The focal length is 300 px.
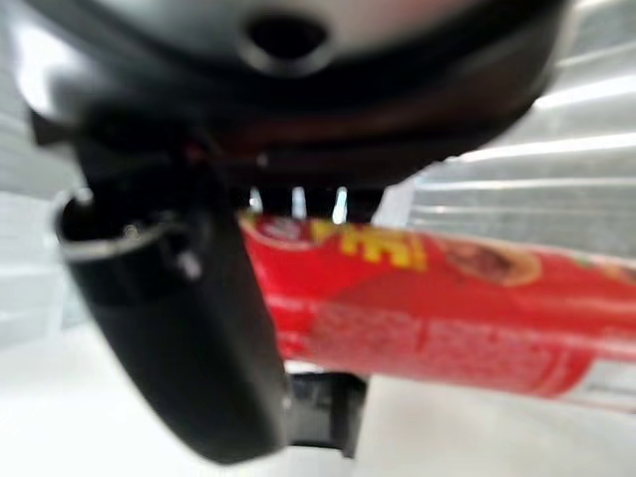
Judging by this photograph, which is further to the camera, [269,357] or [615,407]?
[615,407]

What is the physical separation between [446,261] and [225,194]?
0.229 ft

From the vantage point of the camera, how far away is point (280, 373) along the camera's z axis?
2.74 inches

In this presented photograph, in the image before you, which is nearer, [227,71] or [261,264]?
[227,71]

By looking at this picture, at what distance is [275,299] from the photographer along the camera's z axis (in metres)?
0.093

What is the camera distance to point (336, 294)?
0.090m

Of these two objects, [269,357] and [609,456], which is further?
[609,456]

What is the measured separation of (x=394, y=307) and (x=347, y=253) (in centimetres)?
2.2

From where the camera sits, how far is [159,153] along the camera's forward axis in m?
0.052

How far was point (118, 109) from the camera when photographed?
47 mm

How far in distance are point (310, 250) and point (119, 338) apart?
5.7 centimetres

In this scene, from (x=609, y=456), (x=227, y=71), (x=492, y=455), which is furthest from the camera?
(x=492, y=455)

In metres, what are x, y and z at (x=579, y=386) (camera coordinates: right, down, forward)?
(0.078, 0.044, 0.087)

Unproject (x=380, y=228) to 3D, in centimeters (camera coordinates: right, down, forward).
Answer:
(2.3, -0.4, 11.3)

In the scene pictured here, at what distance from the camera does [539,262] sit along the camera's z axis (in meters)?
0.096

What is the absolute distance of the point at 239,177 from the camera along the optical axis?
6.6cm

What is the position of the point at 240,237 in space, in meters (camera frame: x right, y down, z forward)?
(-0.016, 0.000, 0.063)

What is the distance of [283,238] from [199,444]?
6.1 centimetres

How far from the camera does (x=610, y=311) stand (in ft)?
0.276

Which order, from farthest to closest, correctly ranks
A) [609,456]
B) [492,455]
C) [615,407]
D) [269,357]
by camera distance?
[492,455]
[609,456]
[615,407]
[269,357]

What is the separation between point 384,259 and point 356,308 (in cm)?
1.8

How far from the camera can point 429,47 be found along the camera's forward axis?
4.4 cm
